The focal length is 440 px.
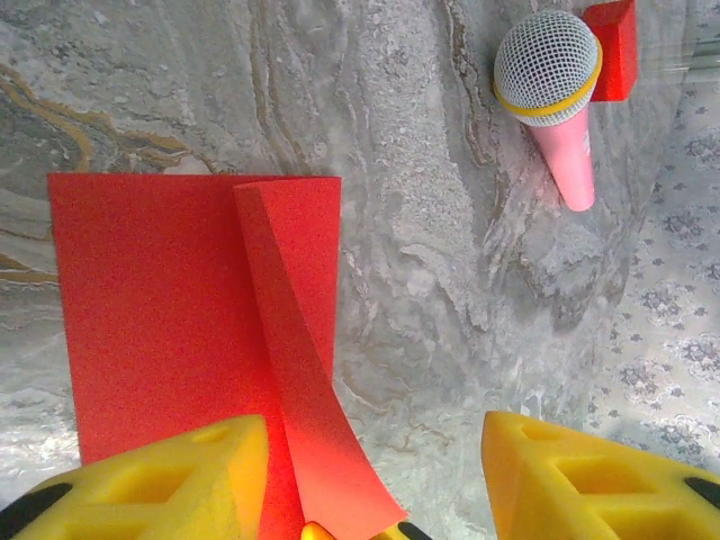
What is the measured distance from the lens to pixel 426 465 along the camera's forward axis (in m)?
0.28

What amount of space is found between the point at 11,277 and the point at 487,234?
0.24 metres

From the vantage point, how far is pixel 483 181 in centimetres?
25.9

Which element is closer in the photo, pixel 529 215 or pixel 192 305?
pixel 192 305

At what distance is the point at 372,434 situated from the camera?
9.17 inches

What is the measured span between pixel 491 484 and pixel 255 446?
4.8 cm

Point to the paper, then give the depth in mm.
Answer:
[159, 316], 133 mm

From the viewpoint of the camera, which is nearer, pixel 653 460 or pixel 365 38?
pixel 653 460

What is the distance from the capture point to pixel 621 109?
0.41 meters

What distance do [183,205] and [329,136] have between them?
0.06m

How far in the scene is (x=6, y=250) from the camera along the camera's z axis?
4.16 inches

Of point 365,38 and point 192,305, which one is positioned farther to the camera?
point 365,38

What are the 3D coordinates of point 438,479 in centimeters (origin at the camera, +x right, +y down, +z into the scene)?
(5.0, 14.3, 30.0)

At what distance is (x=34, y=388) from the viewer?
11.6 centimetres

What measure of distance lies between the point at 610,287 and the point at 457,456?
321mm

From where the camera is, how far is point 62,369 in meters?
0.12

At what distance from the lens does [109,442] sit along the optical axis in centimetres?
13.2

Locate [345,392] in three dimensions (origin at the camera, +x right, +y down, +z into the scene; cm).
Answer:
(-0.9, 5.8, 21.0)
